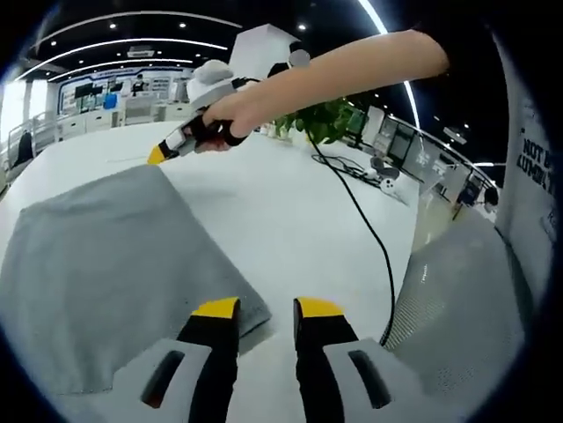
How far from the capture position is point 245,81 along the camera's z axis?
0.767 ft

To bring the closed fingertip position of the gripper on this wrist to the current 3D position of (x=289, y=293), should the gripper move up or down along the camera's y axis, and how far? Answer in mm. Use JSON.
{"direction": "down", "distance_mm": 31}

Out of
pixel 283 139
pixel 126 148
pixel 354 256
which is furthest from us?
pixel 283 139

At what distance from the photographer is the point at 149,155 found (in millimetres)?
254

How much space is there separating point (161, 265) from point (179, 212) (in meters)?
0.10

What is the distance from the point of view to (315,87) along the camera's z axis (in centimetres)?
16.7

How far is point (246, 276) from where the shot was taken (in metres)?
0.19

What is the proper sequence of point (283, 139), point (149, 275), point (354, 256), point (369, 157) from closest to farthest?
point (149, 275)
point (354, 256)
point (283, 139)
point (369, 157)

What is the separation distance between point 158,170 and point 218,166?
0.453 feet

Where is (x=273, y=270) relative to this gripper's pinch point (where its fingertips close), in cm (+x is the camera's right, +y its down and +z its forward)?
(0.1, 1.2, 7.6)

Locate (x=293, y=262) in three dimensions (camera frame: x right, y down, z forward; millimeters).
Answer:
(22, 58, 219)

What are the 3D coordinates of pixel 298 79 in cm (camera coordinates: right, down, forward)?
(2.6, -14.7, 16.5)

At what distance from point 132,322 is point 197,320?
95 mm

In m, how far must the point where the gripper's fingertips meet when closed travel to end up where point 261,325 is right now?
0.05

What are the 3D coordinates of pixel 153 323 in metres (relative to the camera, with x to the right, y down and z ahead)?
(-0.101, 0.091, 0.111)

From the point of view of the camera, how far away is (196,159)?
0.42 meters

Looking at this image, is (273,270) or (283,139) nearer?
(273,270)

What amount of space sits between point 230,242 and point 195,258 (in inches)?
1.97

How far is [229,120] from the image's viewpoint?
23.6 cm

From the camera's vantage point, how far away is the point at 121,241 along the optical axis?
16.5 cm

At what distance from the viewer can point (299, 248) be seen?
0.793 ft

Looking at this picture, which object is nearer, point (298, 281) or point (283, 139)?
point (298, 281)

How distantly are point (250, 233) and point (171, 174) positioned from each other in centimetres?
22.3

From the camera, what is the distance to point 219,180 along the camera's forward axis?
0.35m

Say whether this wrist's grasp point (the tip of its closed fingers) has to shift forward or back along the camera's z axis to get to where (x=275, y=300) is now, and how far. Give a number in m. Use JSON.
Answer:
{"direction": "forward", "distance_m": 0.045}

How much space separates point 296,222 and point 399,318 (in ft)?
0.69

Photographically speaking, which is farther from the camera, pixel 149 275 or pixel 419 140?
pixel 419 140
